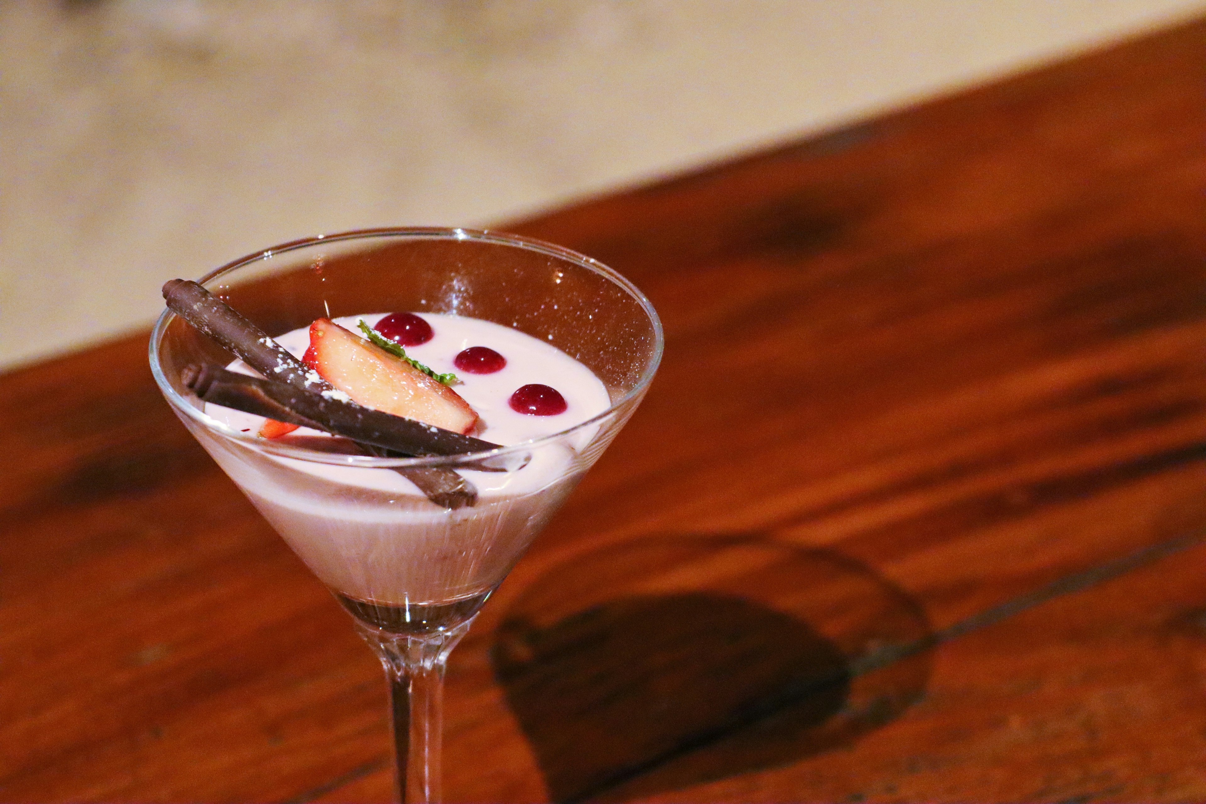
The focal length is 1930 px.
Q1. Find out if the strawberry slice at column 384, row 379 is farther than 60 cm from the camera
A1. No

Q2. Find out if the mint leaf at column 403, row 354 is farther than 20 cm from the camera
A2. Yes

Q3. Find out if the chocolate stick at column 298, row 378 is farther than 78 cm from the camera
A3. No

